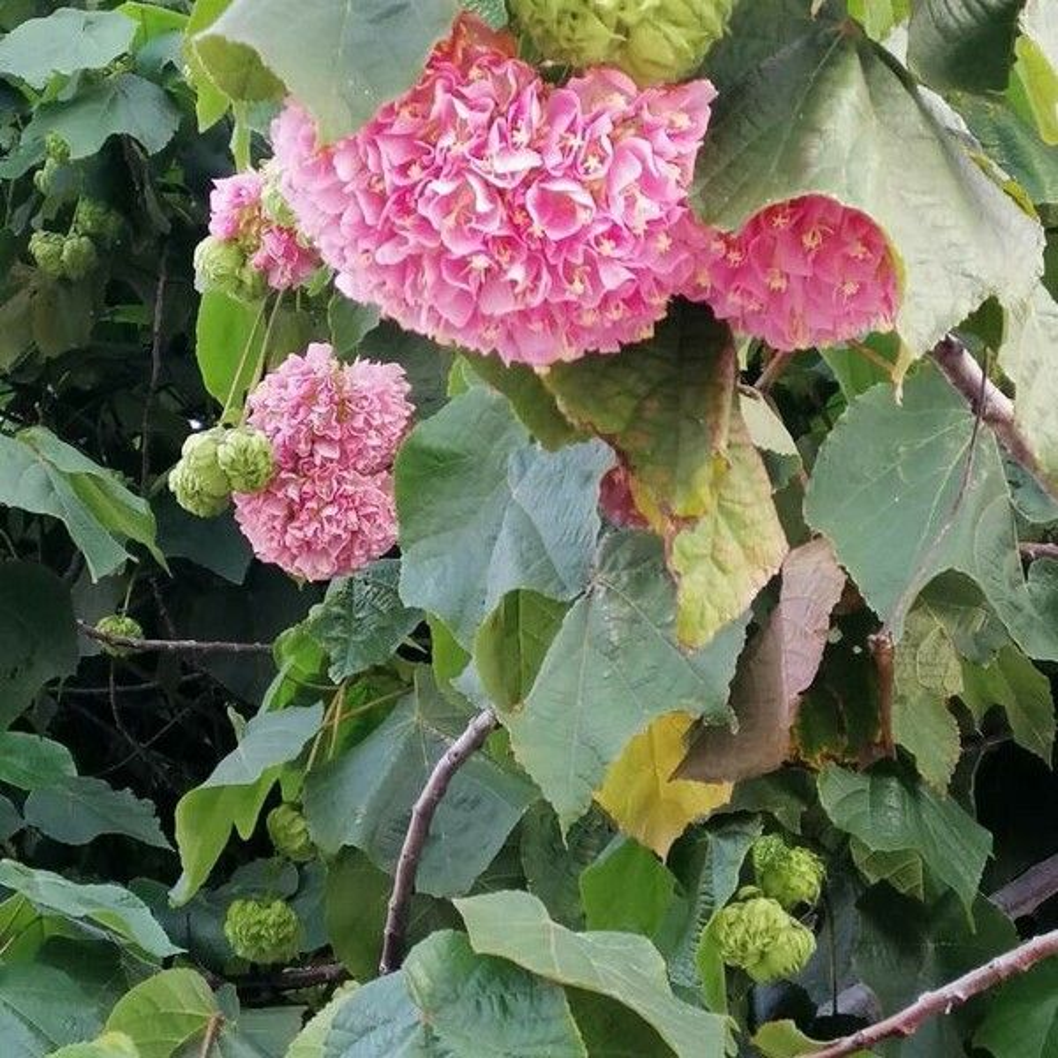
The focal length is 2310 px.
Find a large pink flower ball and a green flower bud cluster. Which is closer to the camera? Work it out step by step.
Large pink flower ball: pixel (506, 203), depth ~ 67.0 cm
Green flower bud cluster: pixel (221, 468), depth ~ 113.9 cm
Compare the depths: 67.0 < 113.9
Closer to the camera: large pink flower ball
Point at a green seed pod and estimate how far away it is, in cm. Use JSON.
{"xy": [762, 940], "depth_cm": 98.8}
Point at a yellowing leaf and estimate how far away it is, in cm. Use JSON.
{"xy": [656, 789], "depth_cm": 97.6}
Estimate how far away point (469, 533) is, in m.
0.933
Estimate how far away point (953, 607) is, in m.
1.014
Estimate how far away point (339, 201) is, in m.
0.681
